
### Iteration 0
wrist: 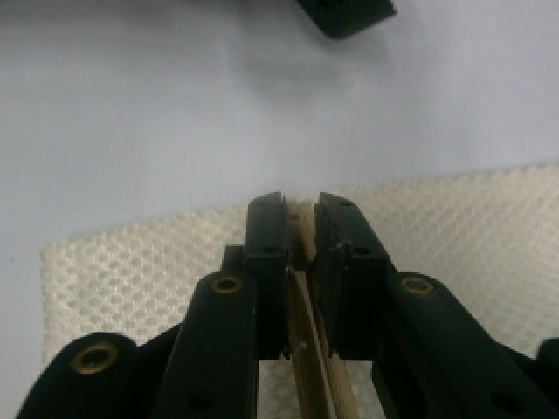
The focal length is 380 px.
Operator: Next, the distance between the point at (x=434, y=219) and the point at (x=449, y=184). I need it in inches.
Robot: around 0.6 inches
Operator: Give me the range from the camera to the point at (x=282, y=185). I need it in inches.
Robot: around 5.5 inches

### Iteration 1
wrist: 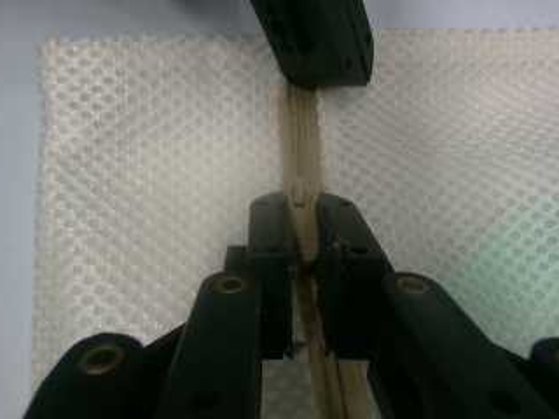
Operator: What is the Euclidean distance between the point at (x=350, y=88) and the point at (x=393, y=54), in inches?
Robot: around 0.9 inches
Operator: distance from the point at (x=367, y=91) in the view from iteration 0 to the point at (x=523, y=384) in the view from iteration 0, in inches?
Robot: around 5.1 inches
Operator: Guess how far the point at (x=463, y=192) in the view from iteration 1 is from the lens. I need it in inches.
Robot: around 5.1 inches
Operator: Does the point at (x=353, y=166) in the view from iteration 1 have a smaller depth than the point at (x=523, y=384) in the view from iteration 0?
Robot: no
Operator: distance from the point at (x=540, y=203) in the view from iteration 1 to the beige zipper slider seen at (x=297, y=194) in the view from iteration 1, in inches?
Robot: around 3.3 inches
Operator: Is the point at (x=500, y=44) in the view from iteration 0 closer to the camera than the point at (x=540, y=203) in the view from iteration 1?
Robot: no
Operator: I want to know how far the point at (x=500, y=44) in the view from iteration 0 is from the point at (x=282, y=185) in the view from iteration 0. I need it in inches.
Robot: around 4.6 inches
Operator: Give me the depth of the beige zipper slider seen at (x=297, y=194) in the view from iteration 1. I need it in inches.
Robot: around 4.0 inches
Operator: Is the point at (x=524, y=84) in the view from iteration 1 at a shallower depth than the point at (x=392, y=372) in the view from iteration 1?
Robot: no
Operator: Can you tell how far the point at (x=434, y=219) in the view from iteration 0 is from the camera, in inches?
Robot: around 5.4 inches
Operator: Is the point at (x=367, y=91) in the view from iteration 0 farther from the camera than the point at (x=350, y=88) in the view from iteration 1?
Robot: yes
